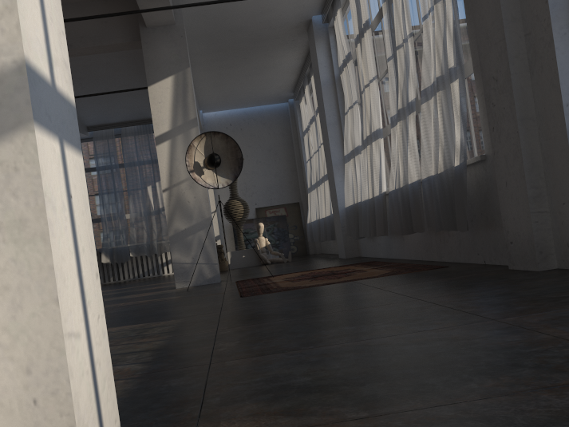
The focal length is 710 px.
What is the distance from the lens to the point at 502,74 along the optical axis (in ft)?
15.3

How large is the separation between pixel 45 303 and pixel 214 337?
222 cm

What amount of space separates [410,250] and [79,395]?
712cm

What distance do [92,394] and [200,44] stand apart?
37.2 ft

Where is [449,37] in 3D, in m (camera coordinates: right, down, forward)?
(1.32, -1.41, 5.73)

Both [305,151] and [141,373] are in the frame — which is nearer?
[141,373]

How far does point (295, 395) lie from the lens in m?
1.88

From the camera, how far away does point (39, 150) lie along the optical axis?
1.27m

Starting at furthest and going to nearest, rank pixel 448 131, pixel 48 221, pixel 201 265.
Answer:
pixel 201 265 > pixel 448 131 > pixel 48 221

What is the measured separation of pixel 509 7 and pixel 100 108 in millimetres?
12720

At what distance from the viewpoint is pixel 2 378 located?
124 cm

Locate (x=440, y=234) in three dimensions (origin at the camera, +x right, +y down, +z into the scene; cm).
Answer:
(153, 20, 694)

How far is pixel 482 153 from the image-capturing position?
586cm

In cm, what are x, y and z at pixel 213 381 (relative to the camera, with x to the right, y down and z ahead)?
(-23, 54, 226)

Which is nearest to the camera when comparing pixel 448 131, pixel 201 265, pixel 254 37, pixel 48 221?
pixel 48 221

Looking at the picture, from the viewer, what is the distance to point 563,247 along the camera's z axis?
4390 mm

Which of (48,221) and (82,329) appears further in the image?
(82,329)

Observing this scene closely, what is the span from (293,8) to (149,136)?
7874 mm

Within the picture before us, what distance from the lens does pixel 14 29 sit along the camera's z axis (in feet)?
4.16

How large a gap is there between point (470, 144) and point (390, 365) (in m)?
4.34

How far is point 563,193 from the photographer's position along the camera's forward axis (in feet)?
14.1

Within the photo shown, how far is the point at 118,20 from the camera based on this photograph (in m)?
9.56

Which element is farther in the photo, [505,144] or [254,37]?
[254,37]
